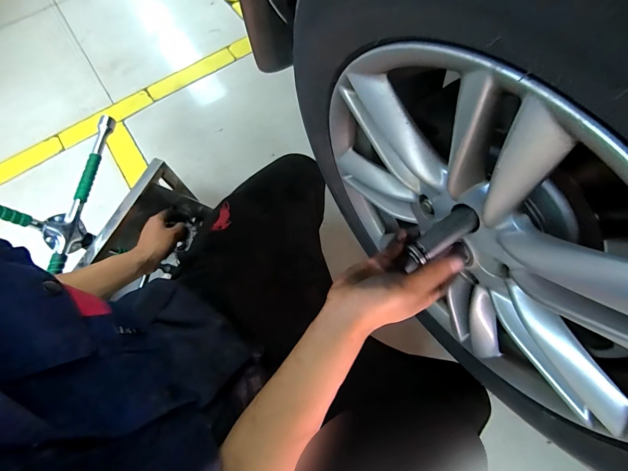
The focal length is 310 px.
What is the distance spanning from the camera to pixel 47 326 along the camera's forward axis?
0.228 meters

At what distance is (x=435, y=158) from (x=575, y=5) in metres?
0.208

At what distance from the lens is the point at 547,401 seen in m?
0.381

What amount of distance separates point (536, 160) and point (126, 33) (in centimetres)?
136.8

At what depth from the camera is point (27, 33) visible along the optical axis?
1.086 m

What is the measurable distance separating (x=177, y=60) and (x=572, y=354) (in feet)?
4.171

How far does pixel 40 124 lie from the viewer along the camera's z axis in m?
0.983

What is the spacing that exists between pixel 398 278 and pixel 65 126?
1182 mm

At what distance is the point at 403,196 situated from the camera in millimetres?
427

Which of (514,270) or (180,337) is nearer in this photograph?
(514,270)

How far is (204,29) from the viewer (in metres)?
1.101

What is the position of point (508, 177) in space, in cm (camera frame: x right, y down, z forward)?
(14.4, -4.3, 23.0)

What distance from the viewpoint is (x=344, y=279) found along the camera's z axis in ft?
1.071

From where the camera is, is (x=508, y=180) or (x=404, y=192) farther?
(x=404, y=192)

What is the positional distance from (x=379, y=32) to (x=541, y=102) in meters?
0.136

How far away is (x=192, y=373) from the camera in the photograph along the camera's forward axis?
36.3 centimetres

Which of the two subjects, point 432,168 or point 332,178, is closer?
point 432,168

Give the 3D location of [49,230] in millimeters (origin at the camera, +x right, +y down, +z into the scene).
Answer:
(-435, -9, 511)

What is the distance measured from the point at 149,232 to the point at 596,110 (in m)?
0.592

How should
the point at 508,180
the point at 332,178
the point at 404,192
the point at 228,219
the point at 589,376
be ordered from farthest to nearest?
the point at 332,178 → the point at 228,219 → the point at 404,192 → the point at 589,376 → the point at 508,180

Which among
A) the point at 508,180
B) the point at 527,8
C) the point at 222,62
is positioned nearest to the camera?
the point at 527,8

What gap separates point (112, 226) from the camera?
22.79 inches

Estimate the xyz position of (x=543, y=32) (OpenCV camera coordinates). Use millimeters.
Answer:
(103, -91, 139)
